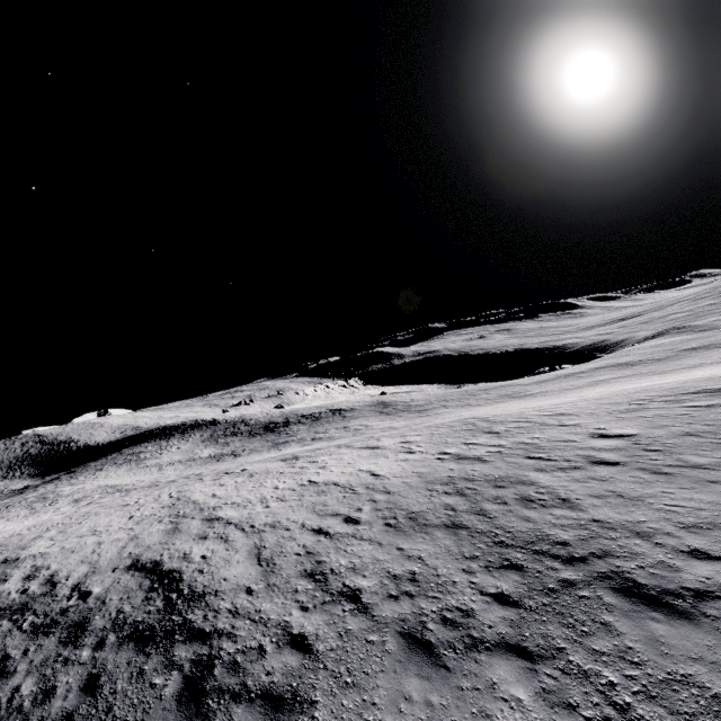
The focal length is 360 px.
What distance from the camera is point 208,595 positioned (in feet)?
29.6

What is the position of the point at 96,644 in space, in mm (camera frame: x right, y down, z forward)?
(-5885, 6337, 8031)

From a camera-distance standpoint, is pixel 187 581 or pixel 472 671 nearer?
pixel 472 671

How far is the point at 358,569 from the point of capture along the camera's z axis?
898 cm

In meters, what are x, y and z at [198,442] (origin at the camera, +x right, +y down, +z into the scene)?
(-30.97, 15.65, 69.06)

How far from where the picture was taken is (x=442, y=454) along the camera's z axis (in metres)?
16.6

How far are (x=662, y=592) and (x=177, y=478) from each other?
4244cm

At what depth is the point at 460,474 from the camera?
1355cm

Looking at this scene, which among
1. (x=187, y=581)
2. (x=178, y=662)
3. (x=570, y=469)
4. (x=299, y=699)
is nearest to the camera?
(x=299, y=699)

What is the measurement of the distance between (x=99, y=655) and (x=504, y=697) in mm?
8177

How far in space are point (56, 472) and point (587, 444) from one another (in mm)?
102293

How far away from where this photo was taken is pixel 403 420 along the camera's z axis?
49625mm

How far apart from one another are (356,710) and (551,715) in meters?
2.81

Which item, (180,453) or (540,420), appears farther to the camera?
(180,453)

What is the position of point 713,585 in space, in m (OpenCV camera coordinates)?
(6.35, 4.04, 6.48)

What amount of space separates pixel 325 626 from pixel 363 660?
1230mm

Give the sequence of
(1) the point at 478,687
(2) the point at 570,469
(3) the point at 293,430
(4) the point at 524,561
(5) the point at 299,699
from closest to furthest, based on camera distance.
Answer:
1. (1) the point at 478,687
2. (5) the point at 299,699
3. (4) the point at 524,561
4. (2) the point at 570,469
5. (3) the point at 293,430

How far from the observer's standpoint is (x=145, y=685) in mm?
6746

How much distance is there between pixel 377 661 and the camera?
6336mm

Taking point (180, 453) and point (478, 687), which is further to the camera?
point (180, 453)

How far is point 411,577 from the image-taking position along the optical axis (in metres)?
8.32

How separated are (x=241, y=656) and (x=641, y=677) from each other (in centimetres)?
673

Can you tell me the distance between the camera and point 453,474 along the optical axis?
44.9 ft
